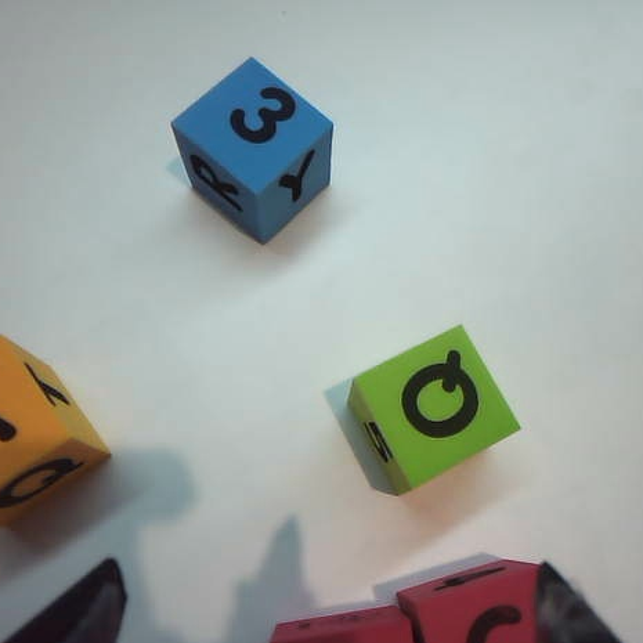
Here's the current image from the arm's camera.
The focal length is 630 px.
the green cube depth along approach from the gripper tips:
5.5 in
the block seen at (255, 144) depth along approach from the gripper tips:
8.5 in
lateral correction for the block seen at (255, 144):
left
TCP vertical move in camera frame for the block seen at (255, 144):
up
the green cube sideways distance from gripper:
1.0 in to the right
